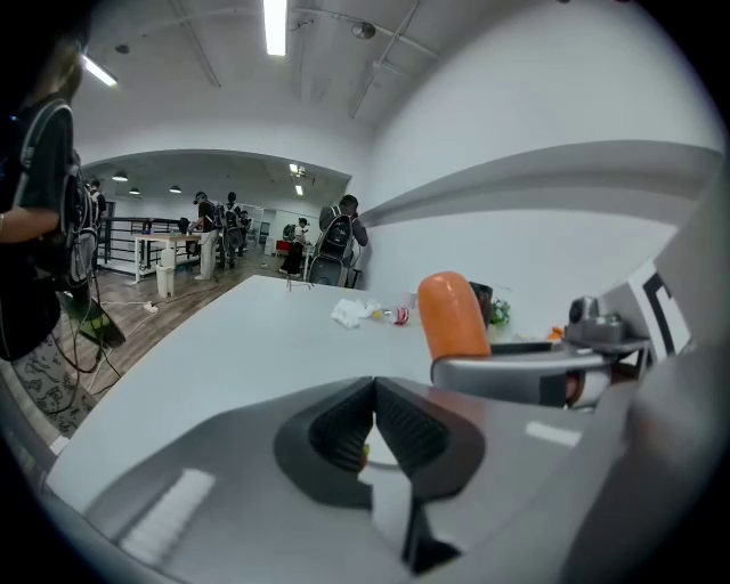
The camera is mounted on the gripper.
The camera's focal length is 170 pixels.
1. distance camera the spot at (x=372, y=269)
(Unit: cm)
178.1 centimetres
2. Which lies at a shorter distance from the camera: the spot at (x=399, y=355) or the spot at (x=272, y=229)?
the spot at (x=399, y=355)
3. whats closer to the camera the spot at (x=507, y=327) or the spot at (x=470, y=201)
the spot at (x=507, y=327)
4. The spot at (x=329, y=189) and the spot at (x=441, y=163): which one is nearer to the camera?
the spot at (x=441, y=163)
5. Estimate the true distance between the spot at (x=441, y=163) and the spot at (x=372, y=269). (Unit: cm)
117.7 centimetres
